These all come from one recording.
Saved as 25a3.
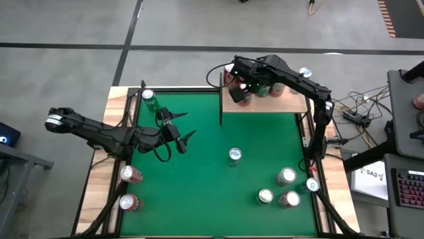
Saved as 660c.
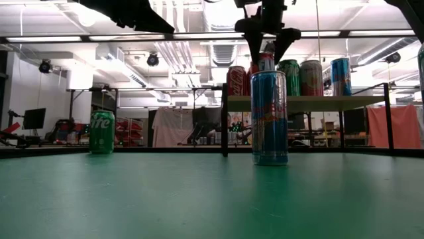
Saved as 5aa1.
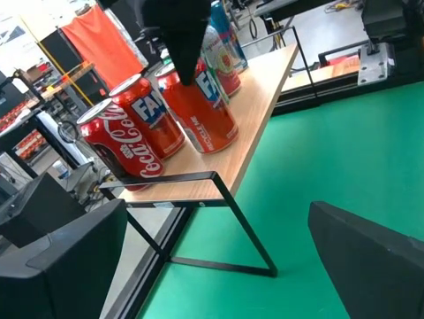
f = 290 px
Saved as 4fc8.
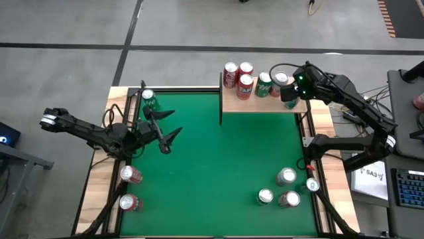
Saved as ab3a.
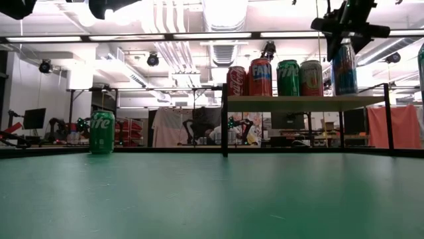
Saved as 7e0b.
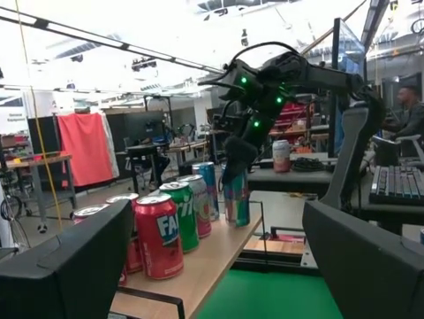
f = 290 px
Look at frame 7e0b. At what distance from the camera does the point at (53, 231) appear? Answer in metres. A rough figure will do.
3.6
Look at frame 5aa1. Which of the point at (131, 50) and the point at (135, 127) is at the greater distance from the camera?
point at (131, 50)
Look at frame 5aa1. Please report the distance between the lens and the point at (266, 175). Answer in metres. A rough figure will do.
0.5
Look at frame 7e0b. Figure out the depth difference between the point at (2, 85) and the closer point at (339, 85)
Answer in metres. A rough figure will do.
4.0
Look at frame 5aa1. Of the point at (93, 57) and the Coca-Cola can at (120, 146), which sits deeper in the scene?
point at (93, 57)
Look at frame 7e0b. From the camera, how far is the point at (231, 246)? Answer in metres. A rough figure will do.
0.5
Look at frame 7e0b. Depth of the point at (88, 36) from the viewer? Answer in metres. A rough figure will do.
3.3
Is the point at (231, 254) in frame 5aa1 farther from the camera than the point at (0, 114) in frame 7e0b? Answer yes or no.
no
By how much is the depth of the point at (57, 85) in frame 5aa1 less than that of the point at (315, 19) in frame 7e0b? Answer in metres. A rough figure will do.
0.9
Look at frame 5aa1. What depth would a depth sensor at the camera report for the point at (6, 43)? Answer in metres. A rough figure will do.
4.5
